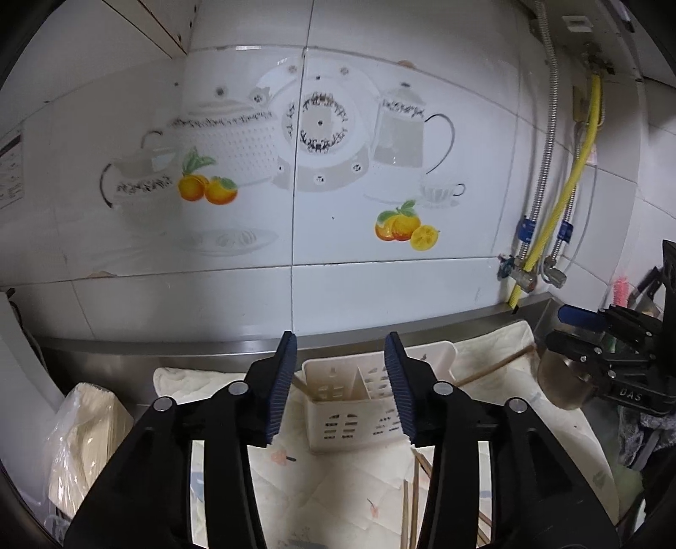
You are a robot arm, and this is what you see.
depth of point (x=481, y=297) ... 17.5 inches
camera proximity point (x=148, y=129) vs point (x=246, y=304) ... point (x=148, y=129)
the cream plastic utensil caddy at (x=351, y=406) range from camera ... 9.3 inches
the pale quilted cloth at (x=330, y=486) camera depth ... 9.9 inches
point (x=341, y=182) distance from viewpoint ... 10.8 inches
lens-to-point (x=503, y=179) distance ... 13.1 inches
